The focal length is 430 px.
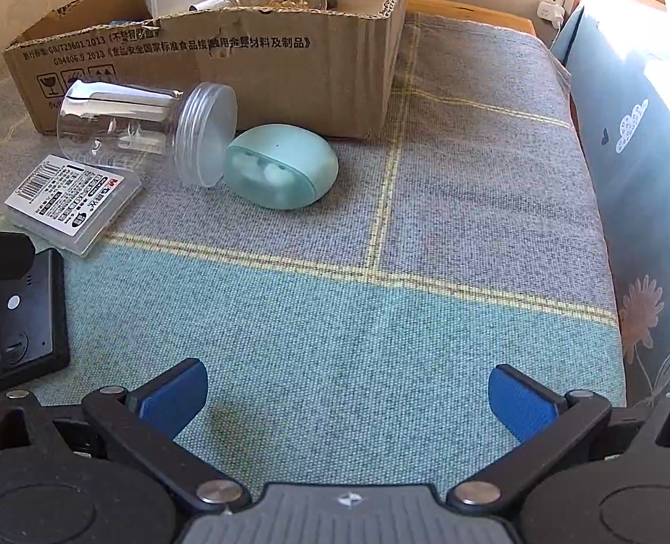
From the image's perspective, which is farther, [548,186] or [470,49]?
[470,49]

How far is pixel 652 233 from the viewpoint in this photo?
569 mm

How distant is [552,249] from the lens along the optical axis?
0.196 meters

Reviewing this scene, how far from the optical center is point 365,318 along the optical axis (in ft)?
0.576

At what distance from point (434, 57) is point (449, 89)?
0.158ft

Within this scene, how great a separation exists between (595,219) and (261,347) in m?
0.185

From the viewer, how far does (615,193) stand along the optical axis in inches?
27.95

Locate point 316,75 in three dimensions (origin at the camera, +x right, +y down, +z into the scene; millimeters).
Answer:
(-9, -96, 201)

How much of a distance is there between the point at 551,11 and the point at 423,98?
126.5 centimetres

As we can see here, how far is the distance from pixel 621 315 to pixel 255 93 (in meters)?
0.687

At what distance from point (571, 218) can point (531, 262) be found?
0.144ft

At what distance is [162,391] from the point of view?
10.1 centimetres

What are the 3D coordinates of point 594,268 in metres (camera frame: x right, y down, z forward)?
(0.128, -0.001, 0.190)

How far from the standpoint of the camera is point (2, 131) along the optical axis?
0.267 meters

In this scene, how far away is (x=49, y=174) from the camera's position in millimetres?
218

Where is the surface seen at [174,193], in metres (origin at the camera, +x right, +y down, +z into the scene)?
(-0.086, -0.041, 0.219)

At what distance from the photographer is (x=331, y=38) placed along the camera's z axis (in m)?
0.183

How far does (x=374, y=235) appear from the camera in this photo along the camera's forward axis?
20.0 cm

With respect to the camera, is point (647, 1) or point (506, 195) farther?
point (647, 1)

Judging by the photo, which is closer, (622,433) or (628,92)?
(622,433)

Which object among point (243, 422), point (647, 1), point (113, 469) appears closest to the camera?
point (113, 469)

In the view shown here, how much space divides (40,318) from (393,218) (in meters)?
0.173

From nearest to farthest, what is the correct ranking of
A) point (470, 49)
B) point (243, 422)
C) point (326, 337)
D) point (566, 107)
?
1. point (243, 422)
2. point (326, 337)
3. point (566, 107)
4. point (470, 49)
